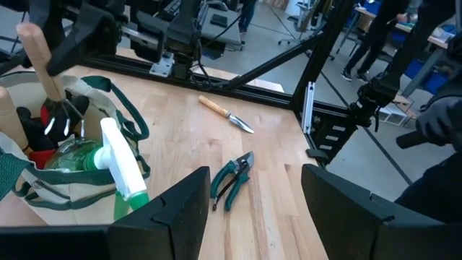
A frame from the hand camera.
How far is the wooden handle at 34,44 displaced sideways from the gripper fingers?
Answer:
18 cm to the left
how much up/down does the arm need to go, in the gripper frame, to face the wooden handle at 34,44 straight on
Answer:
6 cm up
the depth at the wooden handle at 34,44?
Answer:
Approx. 20 cm
